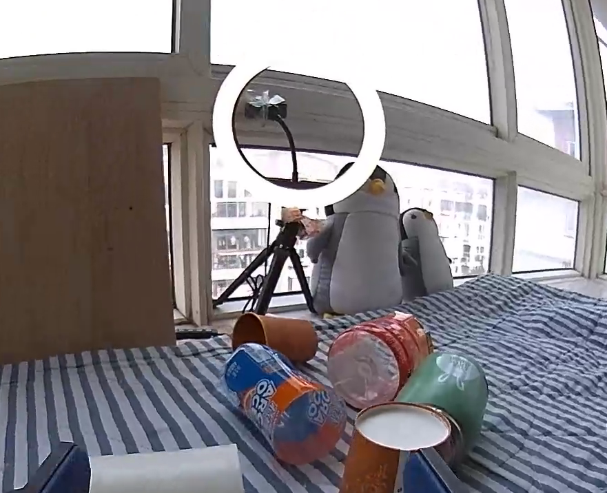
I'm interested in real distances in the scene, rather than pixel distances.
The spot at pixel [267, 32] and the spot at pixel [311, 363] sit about 23.7 in from each other.
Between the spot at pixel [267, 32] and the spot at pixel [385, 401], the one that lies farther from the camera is the spot at pixel [267, 32].
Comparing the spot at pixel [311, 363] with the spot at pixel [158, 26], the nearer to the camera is the spot at pixel [311, 363].
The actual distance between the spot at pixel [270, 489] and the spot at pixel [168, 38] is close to 26.5 in.
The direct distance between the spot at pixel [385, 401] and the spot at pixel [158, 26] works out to 25.8 in.
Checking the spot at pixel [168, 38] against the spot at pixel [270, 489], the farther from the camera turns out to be the spot at pixel [168, 38].
